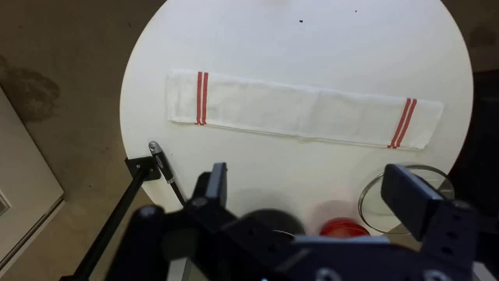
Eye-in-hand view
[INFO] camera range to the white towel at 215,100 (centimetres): 70.9
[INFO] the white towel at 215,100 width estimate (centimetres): 13.2
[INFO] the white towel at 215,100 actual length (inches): 26.4
